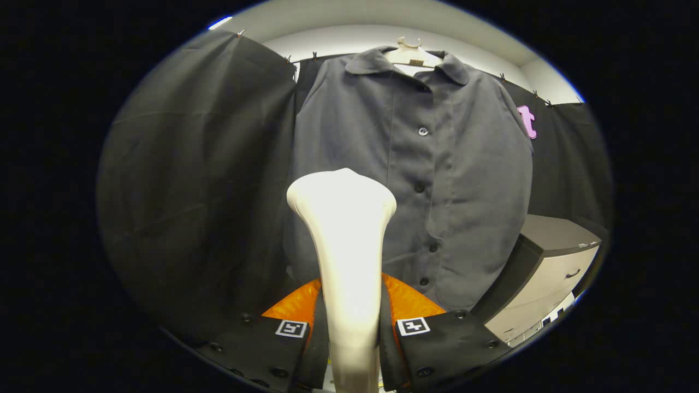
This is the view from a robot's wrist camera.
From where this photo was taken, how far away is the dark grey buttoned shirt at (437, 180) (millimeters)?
About 252 mm

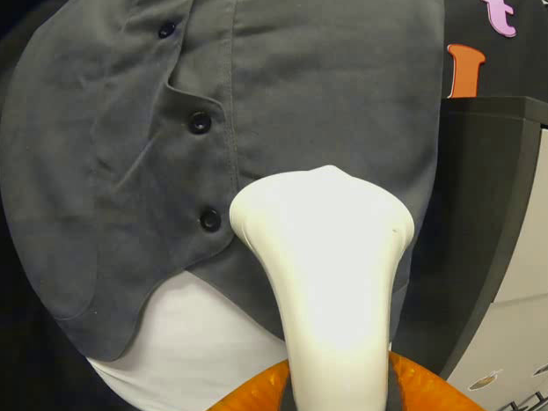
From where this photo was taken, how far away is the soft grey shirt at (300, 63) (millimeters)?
About 183 mm

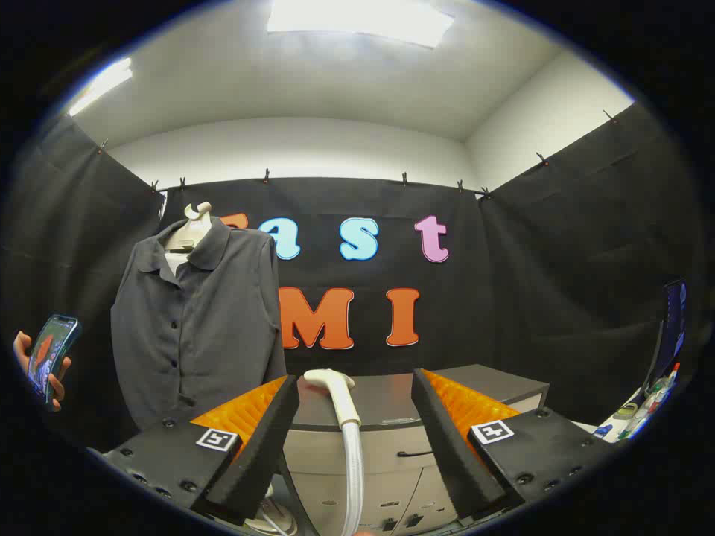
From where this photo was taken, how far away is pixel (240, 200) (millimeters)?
About 1237 mm

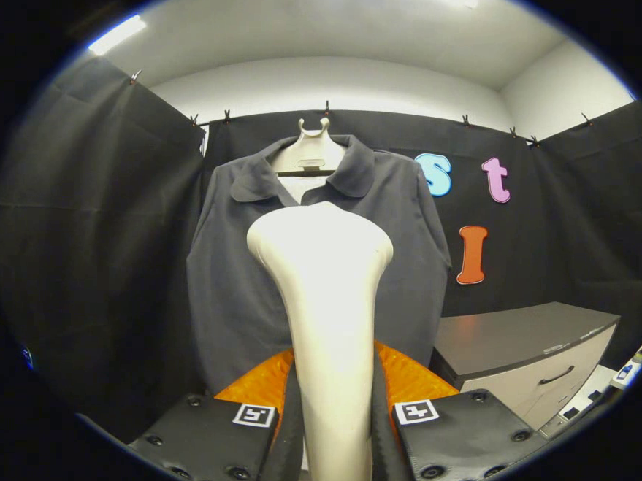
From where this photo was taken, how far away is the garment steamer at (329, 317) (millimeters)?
About 108 mm

